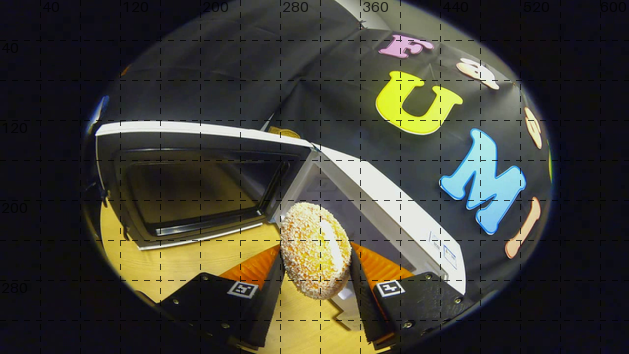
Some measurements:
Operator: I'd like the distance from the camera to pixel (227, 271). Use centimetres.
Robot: It's roughly 7.8 cm from the lens.
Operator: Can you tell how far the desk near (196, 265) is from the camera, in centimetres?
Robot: 17.6 cm from the camera.
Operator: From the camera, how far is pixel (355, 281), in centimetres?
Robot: It's 8.9 cm away.
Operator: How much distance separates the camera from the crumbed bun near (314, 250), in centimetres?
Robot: Depth: 10.6 cm.
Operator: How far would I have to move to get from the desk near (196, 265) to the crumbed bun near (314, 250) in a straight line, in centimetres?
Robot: Roughly 24.3 cm in a straight line.
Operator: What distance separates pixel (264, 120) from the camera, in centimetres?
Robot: Roughly 80.7 cm.
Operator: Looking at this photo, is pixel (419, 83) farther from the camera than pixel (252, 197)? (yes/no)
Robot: yes
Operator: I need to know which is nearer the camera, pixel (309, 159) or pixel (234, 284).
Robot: That's pixel (234, 284).
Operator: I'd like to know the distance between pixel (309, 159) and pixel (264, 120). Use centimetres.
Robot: approx 66.7 cm
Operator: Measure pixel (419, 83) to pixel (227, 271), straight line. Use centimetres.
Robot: 83.6 cm
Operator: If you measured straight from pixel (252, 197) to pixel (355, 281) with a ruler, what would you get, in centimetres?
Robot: About 25.6 cm apart.
